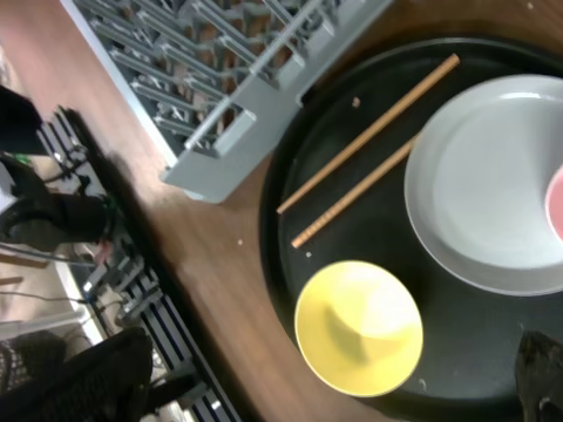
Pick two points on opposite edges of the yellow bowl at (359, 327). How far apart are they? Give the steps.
True span ≈ 11.9 cm
Edges: (358, 261), (358, 395)
Span in pixels = 395 - 261 = 134 px
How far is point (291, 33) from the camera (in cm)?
32.5
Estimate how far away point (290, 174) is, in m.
0.429
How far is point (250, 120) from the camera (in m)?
0.383
